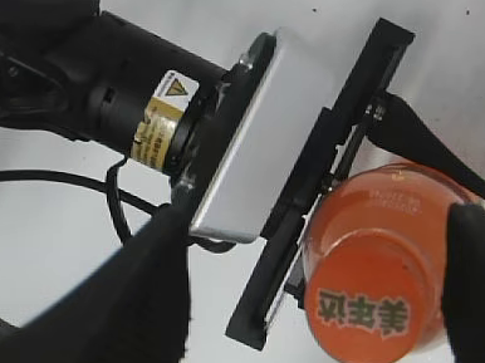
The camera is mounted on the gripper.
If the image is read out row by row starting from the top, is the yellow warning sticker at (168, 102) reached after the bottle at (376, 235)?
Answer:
No.
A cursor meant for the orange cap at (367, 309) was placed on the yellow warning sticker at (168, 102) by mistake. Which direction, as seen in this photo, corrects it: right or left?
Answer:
Right.
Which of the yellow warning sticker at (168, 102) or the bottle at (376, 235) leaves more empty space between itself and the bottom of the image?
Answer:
The yellow warning sticker.
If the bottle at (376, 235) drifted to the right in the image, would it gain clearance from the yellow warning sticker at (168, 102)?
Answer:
Yes.
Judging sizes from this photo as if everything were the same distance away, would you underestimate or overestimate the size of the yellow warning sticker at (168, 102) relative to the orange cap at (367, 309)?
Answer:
Underestimate.
